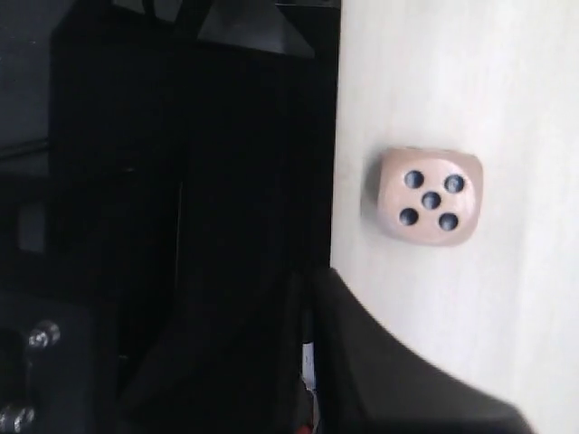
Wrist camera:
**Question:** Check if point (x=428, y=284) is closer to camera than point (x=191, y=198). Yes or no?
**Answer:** yes

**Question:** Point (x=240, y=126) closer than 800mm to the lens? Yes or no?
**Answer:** yes

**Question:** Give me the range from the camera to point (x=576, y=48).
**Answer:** 148mm

